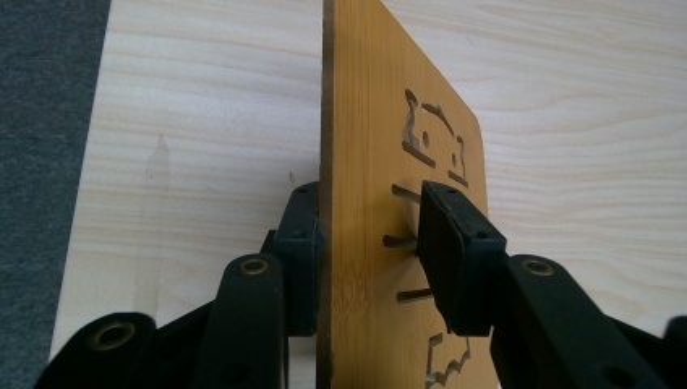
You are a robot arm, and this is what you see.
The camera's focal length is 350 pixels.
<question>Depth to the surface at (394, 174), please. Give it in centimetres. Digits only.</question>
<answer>10.2</answer>
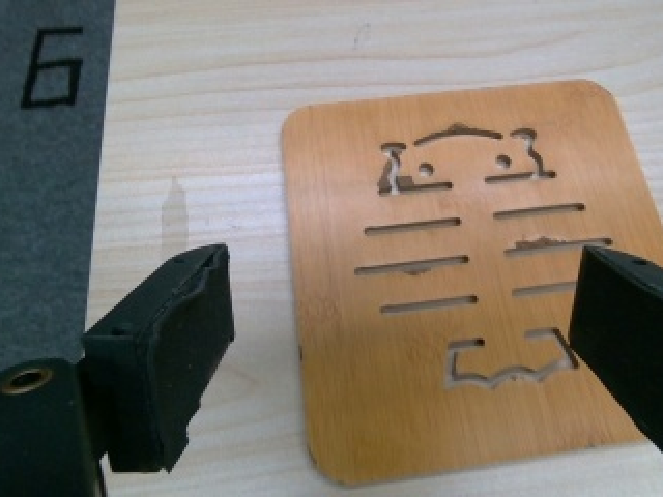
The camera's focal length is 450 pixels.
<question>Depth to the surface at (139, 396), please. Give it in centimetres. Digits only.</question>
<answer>6.7</answer>
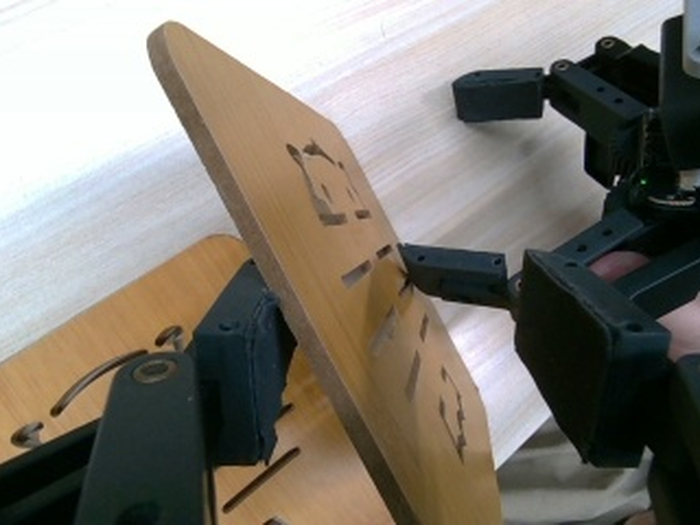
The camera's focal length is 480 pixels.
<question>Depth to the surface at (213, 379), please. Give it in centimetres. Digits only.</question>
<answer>7.4</answer>
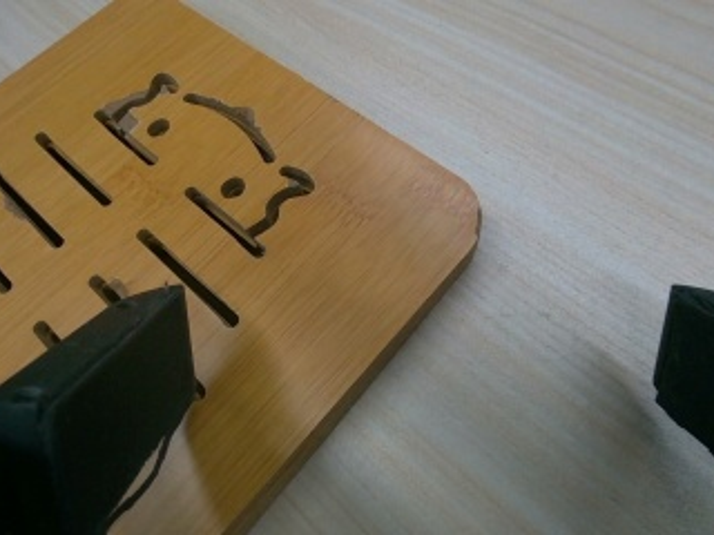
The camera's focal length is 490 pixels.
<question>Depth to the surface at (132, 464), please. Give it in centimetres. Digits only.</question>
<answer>6.6</answer>
